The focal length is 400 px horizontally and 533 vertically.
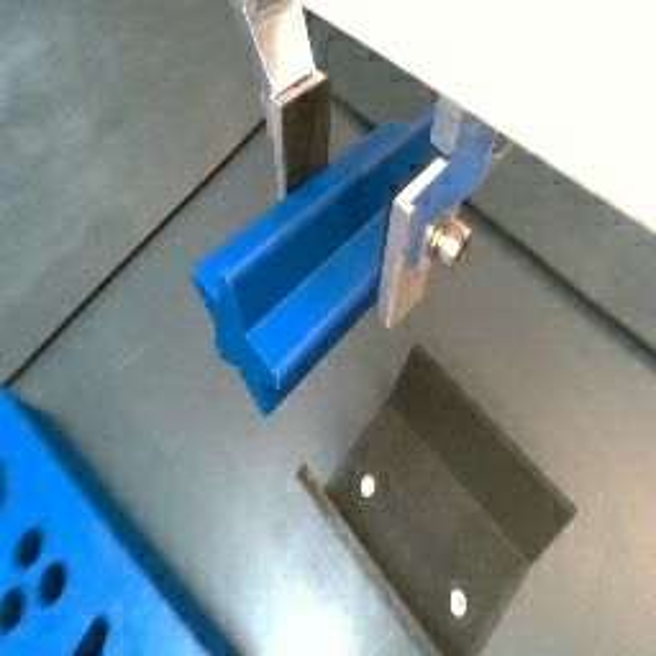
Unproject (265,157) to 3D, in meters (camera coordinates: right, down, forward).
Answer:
(-0.056, -0.132, 0.407)

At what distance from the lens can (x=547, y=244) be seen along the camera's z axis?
31.3 cm

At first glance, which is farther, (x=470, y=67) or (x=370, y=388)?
(x=370, y=388)

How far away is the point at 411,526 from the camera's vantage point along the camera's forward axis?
10.45 inches

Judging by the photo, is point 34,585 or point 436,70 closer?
point 436,70

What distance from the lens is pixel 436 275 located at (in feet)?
1.100

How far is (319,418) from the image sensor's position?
30.7 cm

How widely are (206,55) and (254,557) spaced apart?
34.0 centimetres

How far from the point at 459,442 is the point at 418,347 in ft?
0.178

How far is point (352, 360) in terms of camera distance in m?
0.319

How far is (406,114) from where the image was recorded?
369 millimetres

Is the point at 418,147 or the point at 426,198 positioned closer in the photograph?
the point at 426,198

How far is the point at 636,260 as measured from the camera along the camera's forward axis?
280mm

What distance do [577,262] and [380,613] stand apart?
240mm

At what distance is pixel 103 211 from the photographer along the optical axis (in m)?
0.365

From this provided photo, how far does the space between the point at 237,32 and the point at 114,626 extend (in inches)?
15.22

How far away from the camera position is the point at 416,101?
14.19 inches

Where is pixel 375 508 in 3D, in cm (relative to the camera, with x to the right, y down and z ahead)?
(3.7, 9.1, 27.2)

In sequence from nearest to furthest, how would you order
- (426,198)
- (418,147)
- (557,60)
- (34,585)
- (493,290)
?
(557,60) → (426,198) → (418,147) → (34,585) → (493,290)

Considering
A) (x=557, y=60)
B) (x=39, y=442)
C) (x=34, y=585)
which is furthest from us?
(x=39, y=442)

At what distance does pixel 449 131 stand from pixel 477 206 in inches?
10.19

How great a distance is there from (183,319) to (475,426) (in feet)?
0.813

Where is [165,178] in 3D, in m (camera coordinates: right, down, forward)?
(-0.149, -0.110, 0.383)
